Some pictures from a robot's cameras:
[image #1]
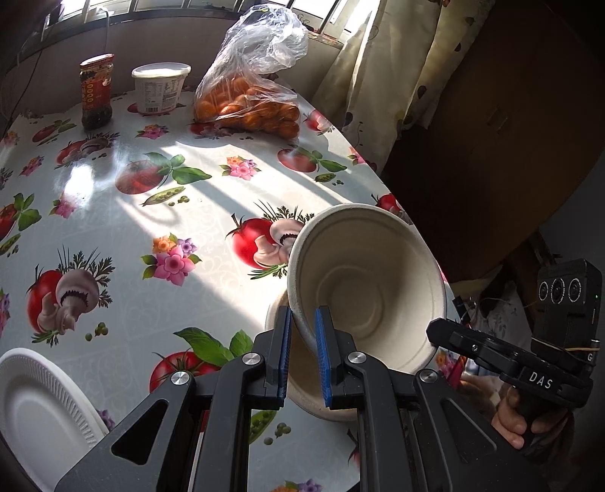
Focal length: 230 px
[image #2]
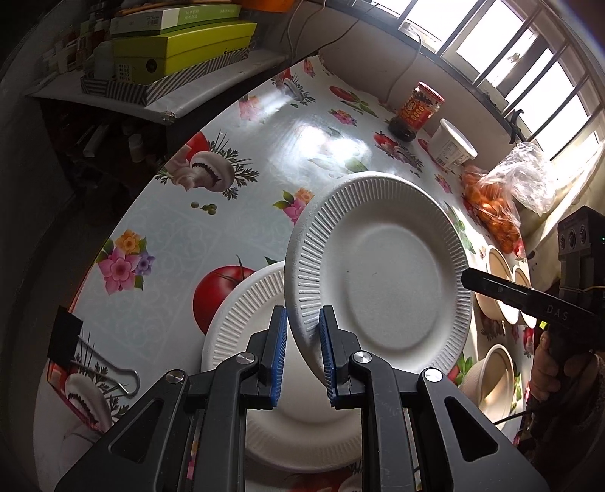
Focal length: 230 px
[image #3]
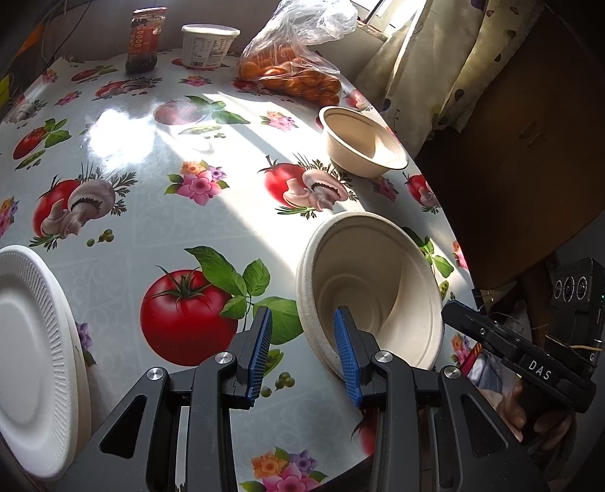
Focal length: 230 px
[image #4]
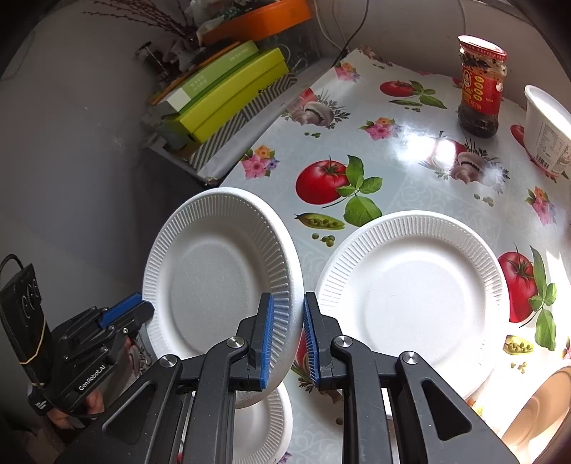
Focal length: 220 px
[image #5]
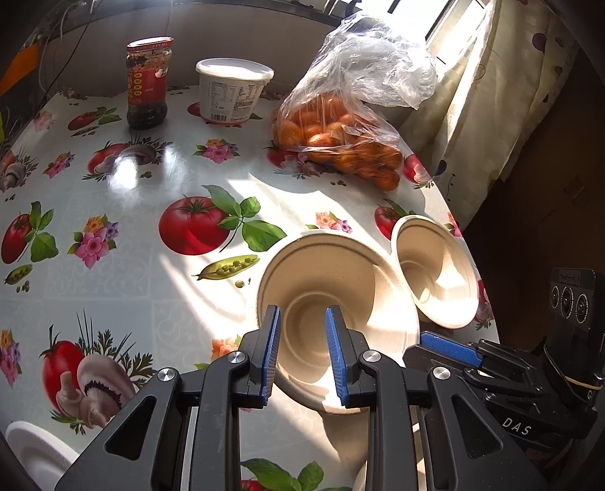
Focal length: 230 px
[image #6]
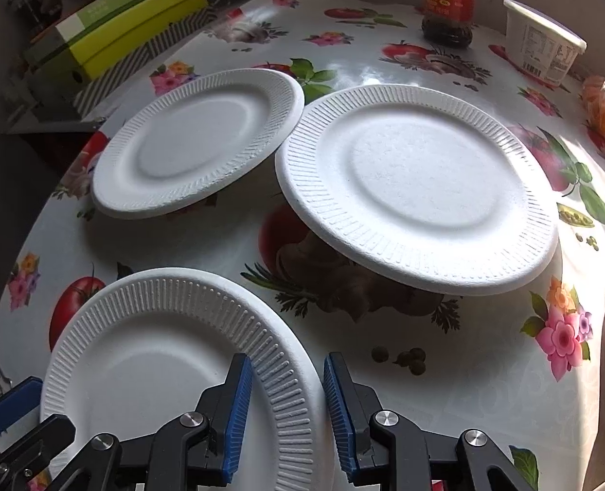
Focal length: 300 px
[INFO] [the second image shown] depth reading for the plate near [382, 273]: 15.6 cm
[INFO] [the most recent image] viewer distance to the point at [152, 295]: 13.5 cm
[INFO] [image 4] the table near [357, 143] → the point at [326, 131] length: 5.8 cm
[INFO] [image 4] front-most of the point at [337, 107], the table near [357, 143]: the table near [357, 143]
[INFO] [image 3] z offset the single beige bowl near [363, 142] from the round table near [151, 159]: 13.3 cm
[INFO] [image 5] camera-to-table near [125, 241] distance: 16.4 cm
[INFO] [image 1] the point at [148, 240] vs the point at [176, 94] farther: the point at [176, 94]
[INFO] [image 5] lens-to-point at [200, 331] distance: 15.4 cm
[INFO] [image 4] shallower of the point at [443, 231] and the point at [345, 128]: the point at [443, 231]
